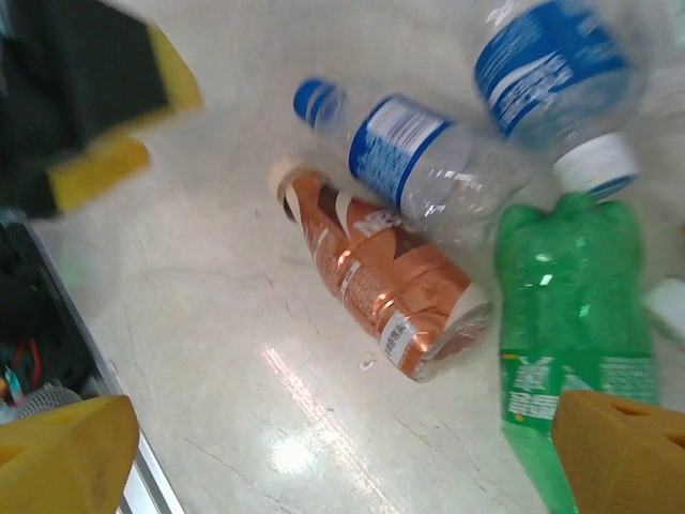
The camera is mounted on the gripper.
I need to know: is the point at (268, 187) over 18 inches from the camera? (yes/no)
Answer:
no
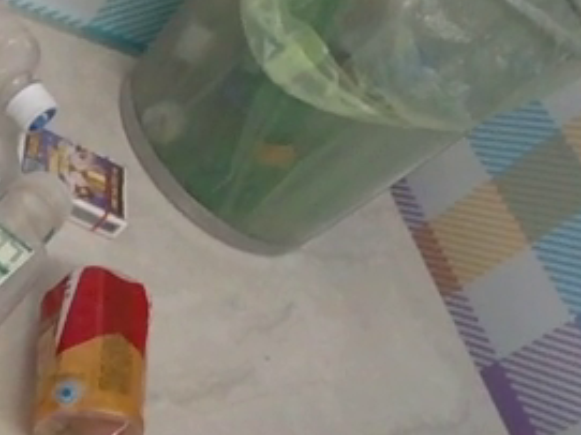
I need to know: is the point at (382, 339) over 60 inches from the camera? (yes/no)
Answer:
no
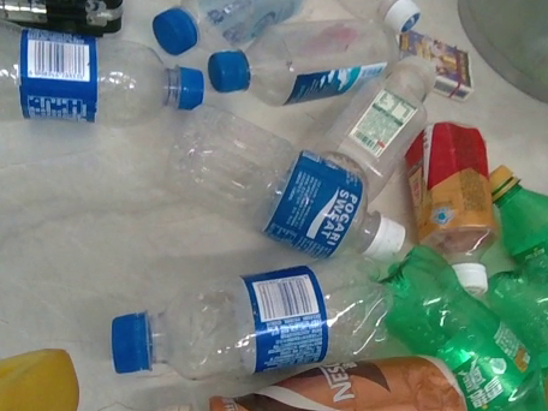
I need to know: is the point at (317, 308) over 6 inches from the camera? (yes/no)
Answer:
yes
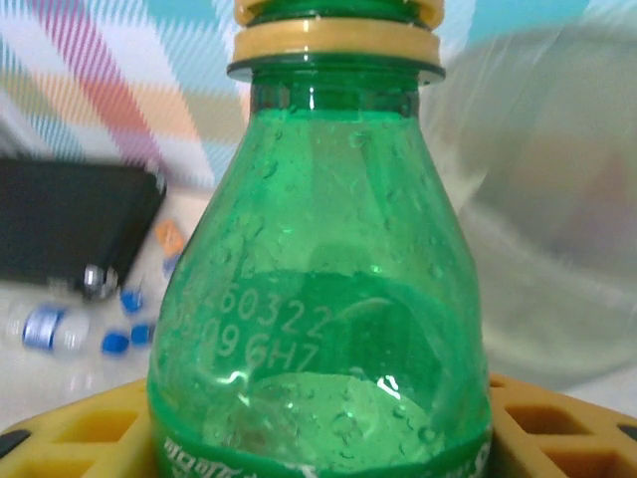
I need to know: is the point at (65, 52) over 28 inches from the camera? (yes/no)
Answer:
no
